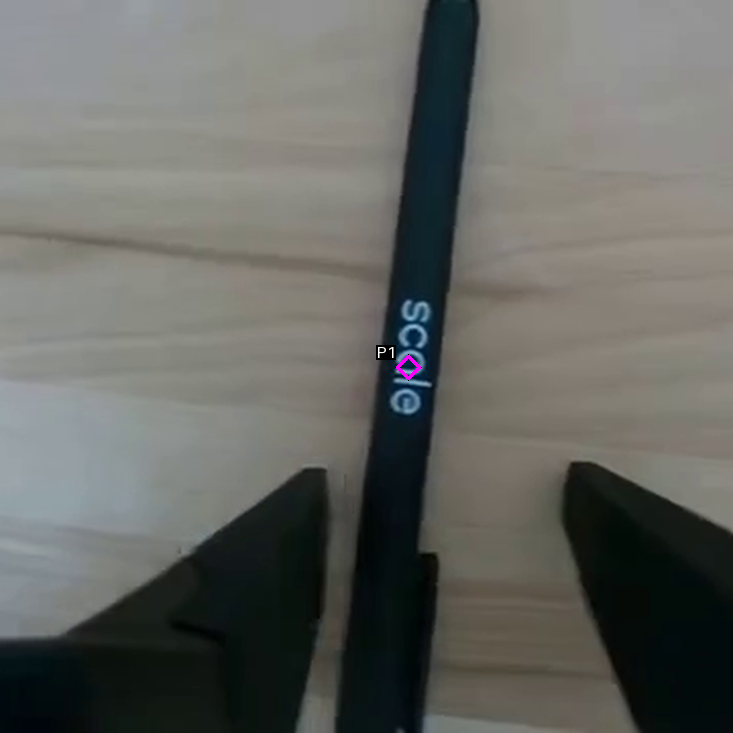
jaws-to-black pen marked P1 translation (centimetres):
left by 0.6, then up by 2.4, then back by 0.6
